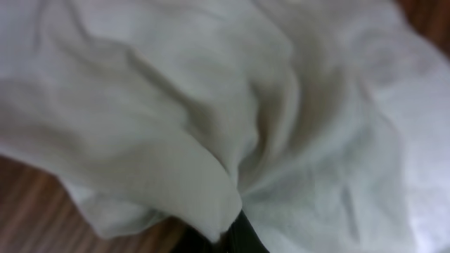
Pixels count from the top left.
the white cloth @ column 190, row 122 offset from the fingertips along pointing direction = 2.8 cm
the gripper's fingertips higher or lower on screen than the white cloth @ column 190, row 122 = lower
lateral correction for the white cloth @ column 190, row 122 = left
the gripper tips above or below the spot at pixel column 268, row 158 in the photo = below
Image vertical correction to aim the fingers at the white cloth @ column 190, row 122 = up
